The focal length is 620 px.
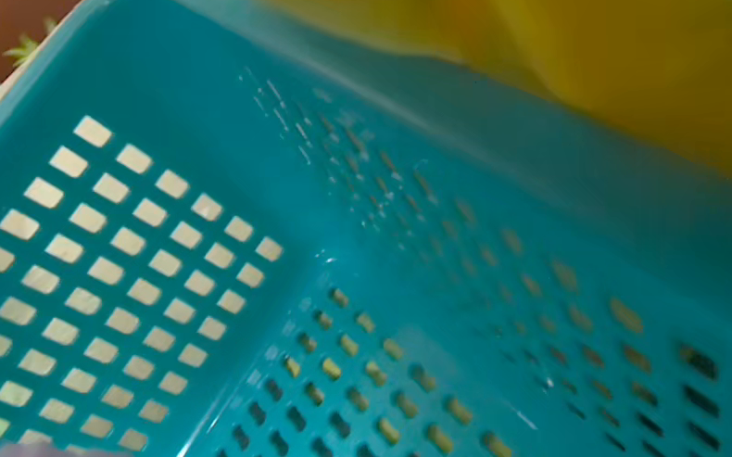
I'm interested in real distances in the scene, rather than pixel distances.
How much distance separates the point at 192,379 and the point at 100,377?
3.0 cm

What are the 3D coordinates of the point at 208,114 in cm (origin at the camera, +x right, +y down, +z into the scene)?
(-5.0, -3.5, 20.7)

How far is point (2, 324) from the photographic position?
205mm

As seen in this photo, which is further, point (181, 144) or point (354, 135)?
point (181, 144)

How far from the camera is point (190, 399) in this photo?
0.776 ft

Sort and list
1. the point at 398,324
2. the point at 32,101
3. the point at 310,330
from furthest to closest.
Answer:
the point at 310,330 → the point at 398,324 → the point at 32,101

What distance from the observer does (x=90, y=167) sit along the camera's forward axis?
0.653 ft

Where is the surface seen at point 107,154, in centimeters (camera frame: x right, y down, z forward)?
(-7.9, -2.2, 20.0)

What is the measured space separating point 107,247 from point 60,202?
20 mm

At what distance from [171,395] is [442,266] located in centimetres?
12.7

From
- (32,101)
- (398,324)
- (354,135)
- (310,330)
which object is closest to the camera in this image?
(354,135)

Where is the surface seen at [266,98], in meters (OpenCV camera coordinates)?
(-0.027, -0.034, 0.172)

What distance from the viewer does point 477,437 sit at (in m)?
0.18

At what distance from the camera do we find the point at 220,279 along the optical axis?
230 millimetres

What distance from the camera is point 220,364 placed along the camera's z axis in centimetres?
23.7

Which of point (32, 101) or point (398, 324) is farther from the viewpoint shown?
point (398, 324)

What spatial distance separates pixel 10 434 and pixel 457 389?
0.14 meters

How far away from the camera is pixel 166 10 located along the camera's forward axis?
17.7cm

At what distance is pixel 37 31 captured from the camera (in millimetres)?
542

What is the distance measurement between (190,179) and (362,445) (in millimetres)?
99

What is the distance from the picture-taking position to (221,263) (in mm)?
230

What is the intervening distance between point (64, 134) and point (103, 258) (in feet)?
0.13

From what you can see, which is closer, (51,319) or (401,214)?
(401,214)
